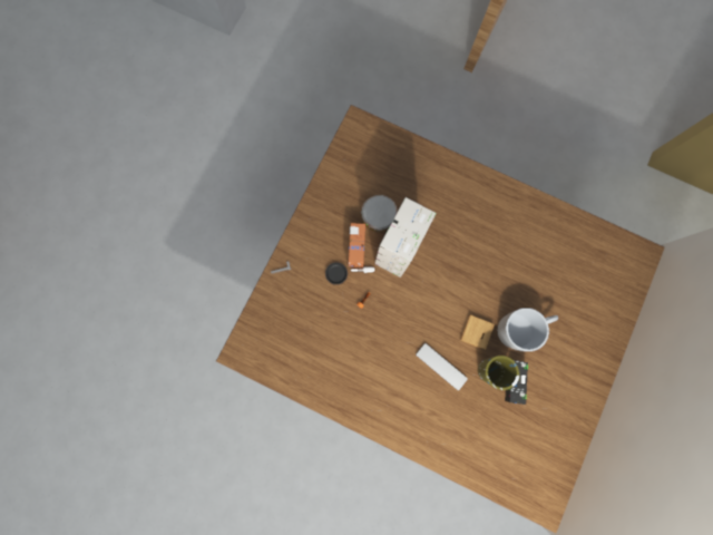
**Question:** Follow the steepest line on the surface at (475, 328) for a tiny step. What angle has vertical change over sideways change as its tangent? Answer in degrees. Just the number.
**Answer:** 0

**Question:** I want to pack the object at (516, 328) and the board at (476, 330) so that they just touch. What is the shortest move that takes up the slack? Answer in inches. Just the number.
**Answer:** 0.5

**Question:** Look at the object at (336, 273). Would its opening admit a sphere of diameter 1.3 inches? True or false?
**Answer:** true

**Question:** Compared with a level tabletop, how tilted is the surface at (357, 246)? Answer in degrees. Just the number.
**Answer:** 0

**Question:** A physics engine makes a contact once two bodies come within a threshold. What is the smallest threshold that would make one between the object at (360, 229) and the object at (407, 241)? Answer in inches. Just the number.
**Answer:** 1.1

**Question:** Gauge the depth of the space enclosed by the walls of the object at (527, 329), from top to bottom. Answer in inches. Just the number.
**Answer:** 2.9

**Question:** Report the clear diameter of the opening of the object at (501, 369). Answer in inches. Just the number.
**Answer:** 2.4

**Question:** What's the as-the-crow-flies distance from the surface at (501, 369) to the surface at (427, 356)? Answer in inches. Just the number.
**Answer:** 6.7

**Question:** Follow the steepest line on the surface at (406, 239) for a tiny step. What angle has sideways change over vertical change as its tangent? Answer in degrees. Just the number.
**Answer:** 90

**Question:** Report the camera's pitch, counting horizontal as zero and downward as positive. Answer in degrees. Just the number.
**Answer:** 80

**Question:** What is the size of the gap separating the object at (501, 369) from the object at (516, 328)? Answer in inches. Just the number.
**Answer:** 1.3

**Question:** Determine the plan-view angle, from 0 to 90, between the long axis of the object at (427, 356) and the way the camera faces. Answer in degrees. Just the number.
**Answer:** 53

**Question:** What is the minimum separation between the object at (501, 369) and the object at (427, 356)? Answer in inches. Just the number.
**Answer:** 1.1

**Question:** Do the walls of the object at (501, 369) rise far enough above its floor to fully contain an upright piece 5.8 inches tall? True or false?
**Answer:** false

